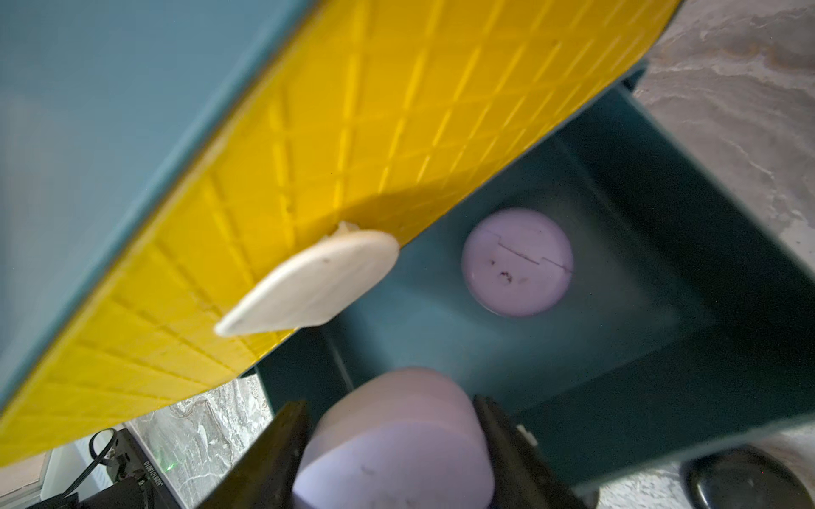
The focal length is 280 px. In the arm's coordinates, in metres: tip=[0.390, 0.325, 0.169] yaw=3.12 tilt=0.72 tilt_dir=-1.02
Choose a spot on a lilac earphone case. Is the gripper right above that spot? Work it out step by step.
Lilac earphone case: pixel (392, 440)
Going straight down, the gripper lands at: (393, 413)
Offset right in the image: about 0.013 m
Offset up in the image: about 0.007 m (measured in the arm's xy plane; from this camera angle, the point appears below the landing spot)
Image right, in the arm's axes = (cos(yaw), sin(yaw)) = (cos(3.12), sin(3.12)) = (-1.000, 0.022)
Image up, in the arm's axes = (-sin(yaw), cos(yaw)) = (-0.022, -1.000)
Move = offset right * image right + offset up * image up = 0.013 * (-1.000, 0.022) + 0.007 * (-0.022, -1.000) = (-0.013, -0.007) m
New position = tip + move = (0.390, 0.325) + (-0.013, -0.007) = (0.377, 0.318) m
Distance to move = sqrt((-0.013)^2 + (-0.007)^2) = 0.015 m
Lined up (within 0.02 m)? 0.015 < 0.02, so yes
